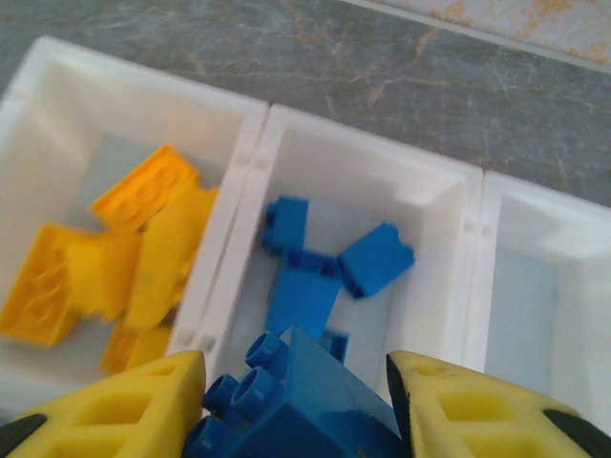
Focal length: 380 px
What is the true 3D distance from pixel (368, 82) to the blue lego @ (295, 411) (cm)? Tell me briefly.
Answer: Between pixel (368, 82) and the blue lego @ (295, 411), the distance is 28.7 centimetres.
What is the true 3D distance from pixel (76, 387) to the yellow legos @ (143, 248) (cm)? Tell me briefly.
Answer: Between pixel (76, 387) and the yellow legos @ (143, 248), the distance is 7.5 centimetres.
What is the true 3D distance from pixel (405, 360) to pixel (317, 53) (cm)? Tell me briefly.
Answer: Between pixel (405, 360) and pixel (317, 53), the distance is 27.8 centimetres.
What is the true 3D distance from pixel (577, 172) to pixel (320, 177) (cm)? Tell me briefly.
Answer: Between pixel (577, 172) and pixel (320, 177), the distance is 23.3 centimetres.
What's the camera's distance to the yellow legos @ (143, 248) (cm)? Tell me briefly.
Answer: From where the picture was taken, the yellow legos @ (143, 248) is about 18.1 centimetres away.
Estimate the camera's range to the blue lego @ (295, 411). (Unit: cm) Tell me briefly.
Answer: Relative to the camera, the blue lego @ (295, 411) sits at a depth of 6.5 centimetres.
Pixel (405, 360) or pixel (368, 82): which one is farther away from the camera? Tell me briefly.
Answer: From the camera's viewpoint, the farther of pixel (405, 360) and pixel (368, 82) is pixel (368, 82).
